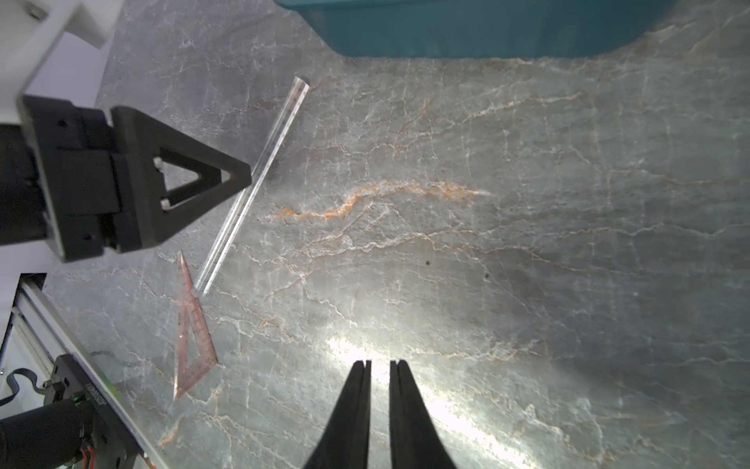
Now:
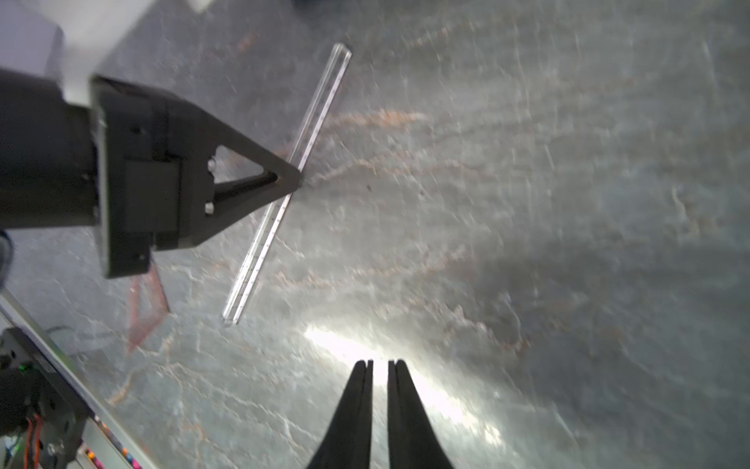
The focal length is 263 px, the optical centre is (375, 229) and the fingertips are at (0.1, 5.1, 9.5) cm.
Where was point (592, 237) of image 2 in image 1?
[688, 350]
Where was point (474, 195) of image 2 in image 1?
[546, 286]
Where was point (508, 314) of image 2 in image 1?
[588, 422]
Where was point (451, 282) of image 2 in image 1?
[521, 377]
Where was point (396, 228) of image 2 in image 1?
[458, 310]
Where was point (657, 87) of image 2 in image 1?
out of view
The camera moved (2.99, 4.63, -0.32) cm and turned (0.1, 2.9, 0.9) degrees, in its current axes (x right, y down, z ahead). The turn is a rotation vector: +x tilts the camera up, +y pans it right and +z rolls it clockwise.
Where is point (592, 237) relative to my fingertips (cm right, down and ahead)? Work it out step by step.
Match in image 1: (688, 350)
Lens distortion: small
Corrected for the turn = (688, 350) rotated by (-0.1, -2.9, -0.9) degrees = (660, 339)
Parallax in y = 339 - 237 = 102 px
Pixels from centre = 339 - 229 = 110 px
Depth = (focal length * move down - pixels from centre * move ahead) / parallax = (263 * 4.63 - 110 * (-0.32)) / 102 = (1217.69 - (-35.2)) / 102 = 1252.89 / 102 = 12.3 cm
Right of the camera = (x - centre x) * depth / focal length = (592 - 375) * 12.3 / 263 = 10.1 cm
Down from the camera = (y - centre y) * depth / focal length = (237 - 229) * 12.3 / 263 = 0.4 cm
Offset = (right, down, depth) - fingertips = (10.1, 0.4, 12.3) - (0.1, 5.1, 9.5) = (10.0, -4.7, 2.8) cm
Is that point where the fingertips would close? no
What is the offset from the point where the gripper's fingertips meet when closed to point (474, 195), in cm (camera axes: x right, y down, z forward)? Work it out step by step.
Match in image 1: (546, 286)
Lens distortion: small
Corrected for the turn = (546, 286) rotated by (-0.1, -2.9, -0.9) degrees = (529, 282)
Parallax in y = 282 - 195 = 87 px
Pixels from centre = 282 - 229 = 53 px
Depth = (focal length * move down - pixels from centre * move ahead) / parallax = (263 * 4.63 - 53 * (-0.32)) / 87 = (1217.69 - (-16.96)) / 87 = 1234.65 / 87 = 14.2 cm
Right of the camera = (x - centre x) * depth / focal length = (474 - 375) * 14.2 / 263 = 5.3 cm
Down from the camera = (y - centre y) * depth / focal length = (195 - 229) * 14.2 / 263 = -1.8 cm
Offset = (right, down, depth) - fingertips = (5.3, -1.8, 14.2) - (0.1, 5.1, 9.5) = (5.2, -6.9, 4.7) cm
Is that point where the fingertips would close? no
